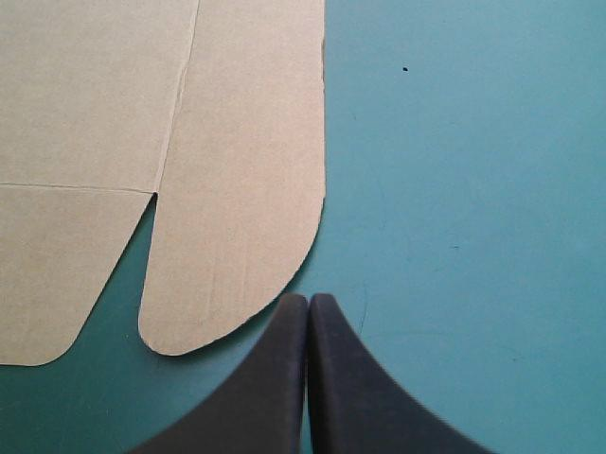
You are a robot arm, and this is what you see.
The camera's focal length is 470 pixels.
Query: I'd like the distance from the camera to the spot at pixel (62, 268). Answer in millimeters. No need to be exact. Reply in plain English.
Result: 253 mm, roughly.
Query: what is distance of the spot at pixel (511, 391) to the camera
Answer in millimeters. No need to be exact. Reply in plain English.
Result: Roughly 225 mm.
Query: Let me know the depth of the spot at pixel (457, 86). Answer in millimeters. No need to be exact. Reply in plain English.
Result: Looks like 314 mm.
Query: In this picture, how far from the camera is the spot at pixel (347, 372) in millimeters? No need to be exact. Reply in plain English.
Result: Its depth is about 82 mm.
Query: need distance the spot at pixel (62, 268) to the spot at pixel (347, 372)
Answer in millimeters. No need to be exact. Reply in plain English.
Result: Straight line: 218 mm.
